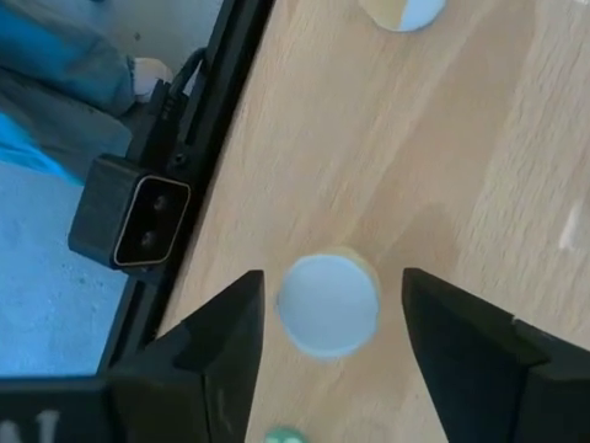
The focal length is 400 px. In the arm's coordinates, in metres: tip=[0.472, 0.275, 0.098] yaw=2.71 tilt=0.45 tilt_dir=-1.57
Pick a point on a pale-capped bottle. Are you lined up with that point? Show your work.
Pale-capped bottle: pixel (328, 305)
Spot straight below the gripper: (339, 289)
Gap right in the image ≈ -0.001 m
Gap up in the image ≈ -0.004 m
Image right, in the arm's axes = (cos(yaw), sin(yaw)) = (cos(2.71), sin(2.71)) = (-0.908, 0.418)
Image up, in the arm's axes = (-sin(yaw), cos(yaw)) = (-0.418, -0.908)
Move = gap right × image right + gap up × image up = -0.001 × (-0.908, 0.418) + (-0.004) × (-0.418, -0.908) = (0.003, 0.003) m
New position = tip + move = (0.472, 0.275) + (0.003, 0.003) = (0.475, 0.278) m
Length of the move = √(0.003² + 0.003²) = 0.004 m
Lined up (within 0.02 m)? 0.004 < 0.02, so yes
